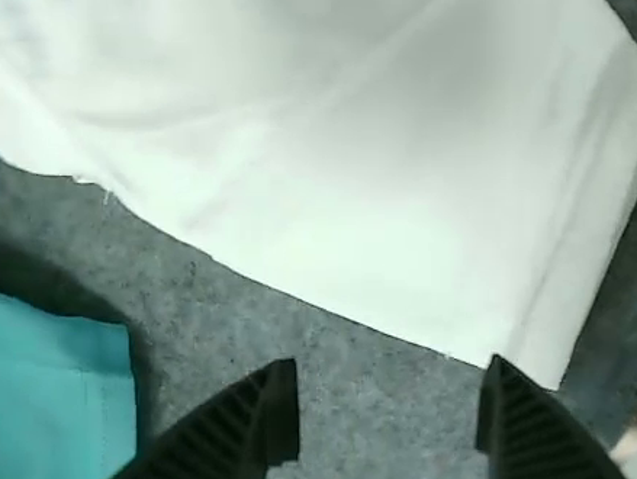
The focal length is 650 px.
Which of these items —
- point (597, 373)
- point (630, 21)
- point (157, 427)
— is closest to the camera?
point (630, 21)

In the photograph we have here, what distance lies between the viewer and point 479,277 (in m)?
0.207

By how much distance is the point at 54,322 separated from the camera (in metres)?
0.234

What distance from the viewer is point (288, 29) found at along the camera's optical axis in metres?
0.202

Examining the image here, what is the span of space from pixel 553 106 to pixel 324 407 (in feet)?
0.412

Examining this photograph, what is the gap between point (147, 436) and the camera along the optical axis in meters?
0.256

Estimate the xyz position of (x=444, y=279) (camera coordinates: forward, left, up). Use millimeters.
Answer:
(211, -41, -13)

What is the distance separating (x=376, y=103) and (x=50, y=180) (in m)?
0.125

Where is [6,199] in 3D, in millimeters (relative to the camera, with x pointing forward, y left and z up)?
(252, 118, 15)

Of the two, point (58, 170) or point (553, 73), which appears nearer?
point (553, 73)

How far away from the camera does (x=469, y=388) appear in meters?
0.215

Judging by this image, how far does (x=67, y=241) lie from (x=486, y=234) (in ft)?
0.503

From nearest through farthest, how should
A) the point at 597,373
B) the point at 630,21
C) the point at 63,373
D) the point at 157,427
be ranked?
1. the point at 630,21
2. the point at 597,373
3. the point at 63,373
4. the point at 157,427

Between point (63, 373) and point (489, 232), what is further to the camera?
point (63, 373)

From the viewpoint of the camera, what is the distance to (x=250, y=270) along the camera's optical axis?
225 millimetres

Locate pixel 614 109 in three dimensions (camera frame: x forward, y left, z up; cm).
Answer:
(18.5, -8.3, 3.6)

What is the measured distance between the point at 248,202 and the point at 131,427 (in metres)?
0.090

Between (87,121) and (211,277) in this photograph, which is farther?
(211,277)

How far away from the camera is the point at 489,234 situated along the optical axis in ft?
0.669

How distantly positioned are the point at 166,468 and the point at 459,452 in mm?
146

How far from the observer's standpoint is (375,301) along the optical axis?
21.8 cm

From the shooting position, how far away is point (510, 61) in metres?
0.193

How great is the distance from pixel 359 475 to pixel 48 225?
148mm
